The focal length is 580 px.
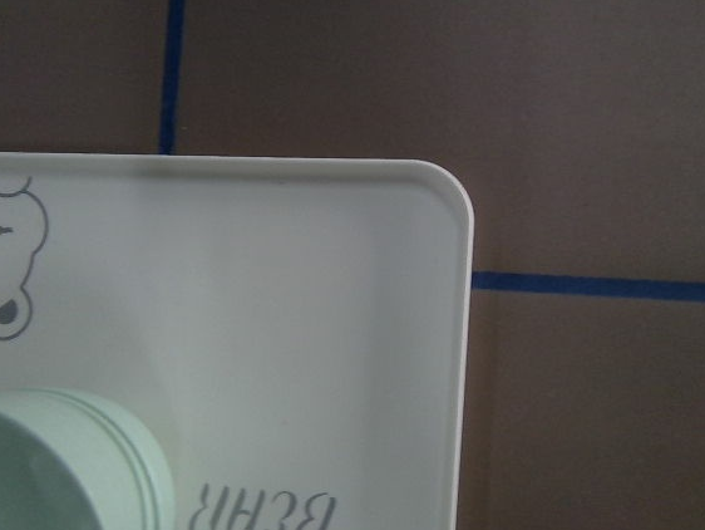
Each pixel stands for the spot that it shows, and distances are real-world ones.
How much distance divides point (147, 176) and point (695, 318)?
1.023ft

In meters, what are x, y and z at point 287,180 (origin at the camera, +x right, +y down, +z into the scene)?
(-0.037, -0.048, 0.330)

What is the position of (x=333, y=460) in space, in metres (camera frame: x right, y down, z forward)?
(-0.011, 0.107, 0.319)

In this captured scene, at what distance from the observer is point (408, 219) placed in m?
0.320

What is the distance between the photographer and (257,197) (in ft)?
1.089

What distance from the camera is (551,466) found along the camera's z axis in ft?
1.008

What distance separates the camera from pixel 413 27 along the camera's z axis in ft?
1.072

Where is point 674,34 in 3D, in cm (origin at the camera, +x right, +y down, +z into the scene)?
(17.3, -12.4, 30.8)

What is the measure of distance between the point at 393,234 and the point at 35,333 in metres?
0.220

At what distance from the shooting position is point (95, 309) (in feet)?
1.117

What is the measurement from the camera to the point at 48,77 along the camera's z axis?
1.160 feet

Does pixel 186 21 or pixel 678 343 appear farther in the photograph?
pixel 186 21

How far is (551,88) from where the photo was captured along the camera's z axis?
1.035 feet

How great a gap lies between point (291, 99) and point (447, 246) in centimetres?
12.3

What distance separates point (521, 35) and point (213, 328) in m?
0.237

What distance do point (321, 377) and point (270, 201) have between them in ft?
0.339

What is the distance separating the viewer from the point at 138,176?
0.341 meters

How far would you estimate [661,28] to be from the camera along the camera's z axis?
1.015ft

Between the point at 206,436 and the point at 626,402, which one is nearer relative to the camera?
the point at 626,402

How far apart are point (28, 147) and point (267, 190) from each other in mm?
154
